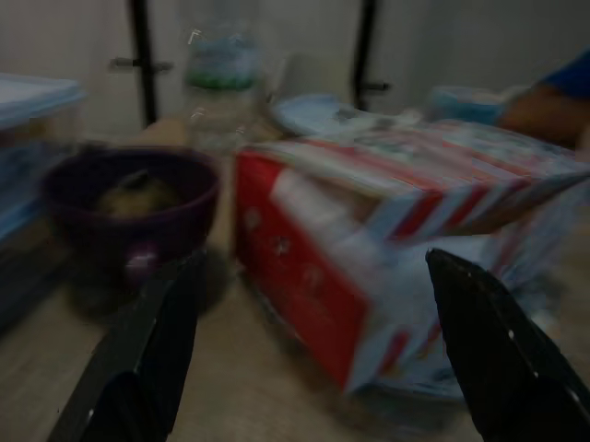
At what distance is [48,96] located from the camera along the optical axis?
0.265 meters

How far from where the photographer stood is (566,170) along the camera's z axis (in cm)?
22.6

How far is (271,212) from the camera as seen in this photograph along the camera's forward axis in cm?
21.0

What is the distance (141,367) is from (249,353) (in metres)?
0.171

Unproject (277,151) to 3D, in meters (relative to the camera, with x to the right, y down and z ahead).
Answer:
(-0.010, -0.040, 0.215)

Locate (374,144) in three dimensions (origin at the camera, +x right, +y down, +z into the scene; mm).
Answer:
(49, -48, 231)

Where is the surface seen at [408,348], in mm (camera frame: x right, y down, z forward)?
(55, 62, 182)

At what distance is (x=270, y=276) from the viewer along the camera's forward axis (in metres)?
0.229

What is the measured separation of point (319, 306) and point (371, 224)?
0.051 meters

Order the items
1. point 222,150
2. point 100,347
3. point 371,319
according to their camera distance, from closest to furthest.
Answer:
point 100,347, point 371,319, point 222,150

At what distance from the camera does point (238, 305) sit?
0.259 meters

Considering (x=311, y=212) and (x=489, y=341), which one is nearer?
(x=489, y=341)

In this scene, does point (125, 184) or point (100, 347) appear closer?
point (100, 347)

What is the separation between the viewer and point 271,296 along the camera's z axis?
0.234m

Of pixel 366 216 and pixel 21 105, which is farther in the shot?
pixel 21 105

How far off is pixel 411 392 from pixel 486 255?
8.7 centimetres

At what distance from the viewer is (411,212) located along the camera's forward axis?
0.168 metres

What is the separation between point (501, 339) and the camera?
7.2 centimetres

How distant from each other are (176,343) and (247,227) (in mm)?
161

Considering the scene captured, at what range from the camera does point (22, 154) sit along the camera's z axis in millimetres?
252

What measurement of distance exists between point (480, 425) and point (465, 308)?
0.024 meters

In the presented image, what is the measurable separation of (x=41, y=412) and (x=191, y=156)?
17.6 centimetres

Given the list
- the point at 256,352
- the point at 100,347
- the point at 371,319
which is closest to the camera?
the point at 100,347
